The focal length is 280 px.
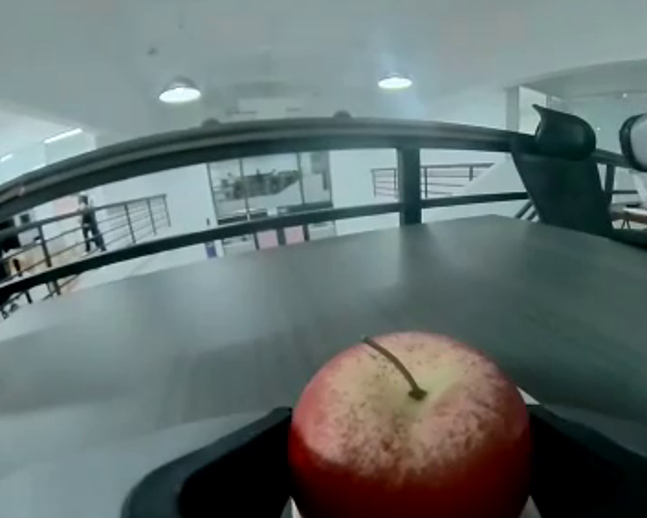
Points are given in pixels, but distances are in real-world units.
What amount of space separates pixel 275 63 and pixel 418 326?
5982 millimetres

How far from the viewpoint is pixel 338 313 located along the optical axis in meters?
0.295

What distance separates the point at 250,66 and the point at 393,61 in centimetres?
263.3

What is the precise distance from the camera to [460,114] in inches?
164.71

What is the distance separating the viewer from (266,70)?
16.208 ft

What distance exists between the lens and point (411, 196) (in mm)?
735

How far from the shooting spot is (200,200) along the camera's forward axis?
20.819 feet

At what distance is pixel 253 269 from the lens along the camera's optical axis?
0.492 metres

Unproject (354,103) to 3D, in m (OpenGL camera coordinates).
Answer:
(0.488, 3.142, -5.228)

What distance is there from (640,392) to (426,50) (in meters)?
5.504

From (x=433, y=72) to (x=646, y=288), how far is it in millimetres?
5250

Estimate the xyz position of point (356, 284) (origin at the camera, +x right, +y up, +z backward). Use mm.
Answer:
(43, -34, -366)

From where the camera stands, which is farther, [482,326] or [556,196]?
[556,196]

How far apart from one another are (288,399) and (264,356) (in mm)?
66

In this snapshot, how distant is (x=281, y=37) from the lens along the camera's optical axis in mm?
4119

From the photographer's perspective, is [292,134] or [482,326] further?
[292,134]

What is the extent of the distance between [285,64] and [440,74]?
2875 mm

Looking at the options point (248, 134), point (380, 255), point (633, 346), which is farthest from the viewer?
point (248, 134)

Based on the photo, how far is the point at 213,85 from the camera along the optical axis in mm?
5032

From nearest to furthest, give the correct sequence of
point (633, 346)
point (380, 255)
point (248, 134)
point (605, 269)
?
point (633, 346) < point (605, 269) < point (380, 255) < point (248, 134)

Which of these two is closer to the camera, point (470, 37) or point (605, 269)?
point (605, 269)

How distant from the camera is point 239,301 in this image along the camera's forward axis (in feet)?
1.225

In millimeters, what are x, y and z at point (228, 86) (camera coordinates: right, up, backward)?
(-2010, 3322, -5139)
